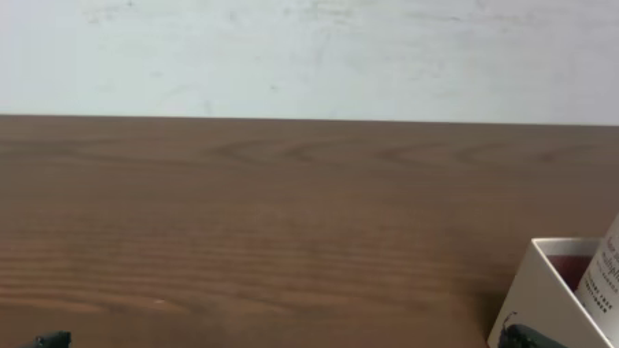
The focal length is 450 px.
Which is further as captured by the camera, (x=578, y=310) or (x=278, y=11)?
(x=278, y=11)

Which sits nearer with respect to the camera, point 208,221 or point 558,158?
point 208,221

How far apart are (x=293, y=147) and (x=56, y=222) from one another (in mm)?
275

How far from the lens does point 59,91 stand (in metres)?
0.569

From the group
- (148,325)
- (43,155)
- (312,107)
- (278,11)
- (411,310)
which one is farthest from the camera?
(312,107)

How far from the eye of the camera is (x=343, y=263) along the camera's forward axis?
1.219 ft

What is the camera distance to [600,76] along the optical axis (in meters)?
0.625

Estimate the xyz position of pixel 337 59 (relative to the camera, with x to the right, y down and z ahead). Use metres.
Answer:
(0.035, -0.146, 0.582)

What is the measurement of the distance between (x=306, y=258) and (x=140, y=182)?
20.4 cm

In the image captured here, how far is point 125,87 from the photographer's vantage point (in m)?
0.575

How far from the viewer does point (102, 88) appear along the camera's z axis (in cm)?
57.3

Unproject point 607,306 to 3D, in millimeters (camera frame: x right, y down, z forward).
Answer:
(140, 62, 215)

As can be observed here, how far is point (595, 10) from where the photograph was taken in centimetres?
58.0

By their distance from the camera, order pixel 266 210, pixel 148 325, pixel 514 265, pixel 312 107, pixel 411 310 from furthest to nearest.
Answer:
pixel 312 107, pixel 266 210, pixel 514 265, pixel 411 310, pixel 148 325

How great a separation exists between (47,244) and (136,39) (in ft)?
0.959

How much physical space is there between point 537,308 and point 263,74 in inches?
16.93

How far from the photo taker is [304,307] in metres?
0.325

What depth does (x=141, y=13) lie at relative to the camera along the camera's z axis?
531 mm

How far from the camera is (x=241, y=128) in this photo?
585mm

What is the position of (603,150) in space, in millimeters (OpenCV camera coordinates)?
(377, -30, 599)

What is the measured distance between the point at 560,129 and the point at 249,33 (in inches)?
17.71

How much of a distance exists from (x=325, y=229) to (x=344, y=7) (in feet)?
0.952

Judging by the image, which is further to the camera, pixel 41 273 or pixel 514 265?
pixel 514 265
